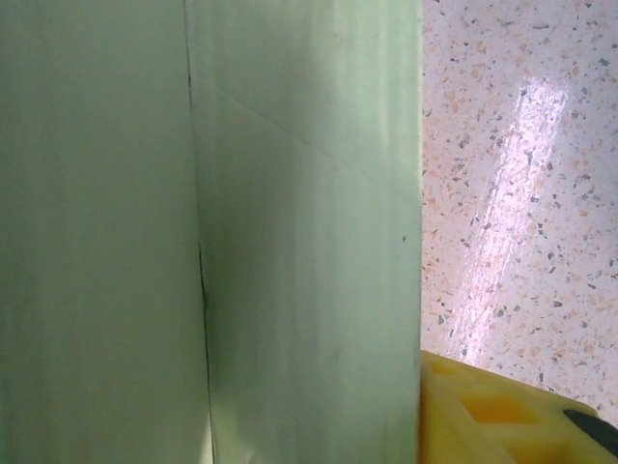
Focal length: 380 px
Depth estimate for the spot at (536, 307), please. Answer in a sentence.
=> The spot at (536, 307) is at a depth of 16.3 cm.
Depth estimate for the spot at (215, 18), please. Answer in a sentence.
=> The spot at (215, 18) is at a depth of 6.0 cm.
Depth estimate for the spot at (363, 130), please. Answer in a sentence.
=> The spot at (363, 130) is at a depth of 6.1 cm.
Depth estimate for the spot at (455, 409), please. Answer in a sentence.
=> The spot at (455, 409) is at a depth of 6.3 cm.
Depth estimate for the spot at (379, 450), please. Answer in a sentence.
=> The spot at (379, 450) is at a depth of 6.6 cm.
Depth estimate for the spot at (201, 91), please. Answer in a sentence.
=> The spot at (201, 91) is at a depth of 6.2 cm.
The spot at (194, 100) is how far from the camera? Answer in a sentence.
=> Measured from the camera, the spot at (194, 100) is 6.2 cm away.
